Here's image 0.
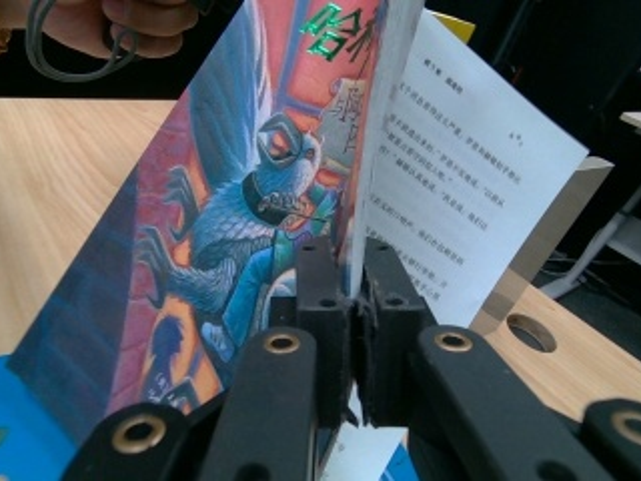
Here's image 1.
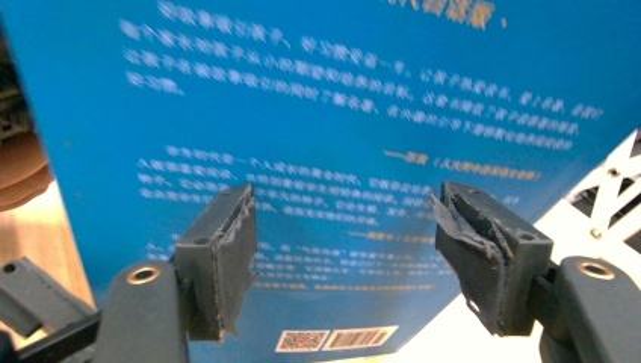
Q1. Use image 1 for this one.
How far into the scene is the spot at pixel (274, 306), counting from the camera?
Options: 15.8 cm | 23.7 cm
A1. 15.8 cm

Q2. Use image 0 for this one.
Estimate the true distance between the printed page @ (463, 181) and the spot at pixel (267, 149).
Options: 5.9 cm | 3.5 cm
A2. 5.9 cm

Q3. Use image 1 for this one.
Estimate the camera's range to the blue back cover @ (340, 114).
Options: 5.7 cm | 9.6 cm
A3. 9.6 cm

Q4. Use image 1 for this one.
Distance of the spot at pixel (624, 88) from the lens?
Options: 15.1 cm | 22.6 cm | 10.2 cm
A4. 10.2 cm

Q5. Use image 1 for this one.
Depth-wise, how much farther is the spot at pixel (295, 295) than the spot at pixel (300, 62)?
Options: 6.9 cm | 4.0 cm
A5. 6.9 cm

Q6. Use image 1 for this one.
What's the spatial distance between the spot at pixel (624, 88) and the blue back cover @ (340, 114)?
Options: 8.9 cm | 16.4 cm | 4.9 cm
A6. 8.9 cm

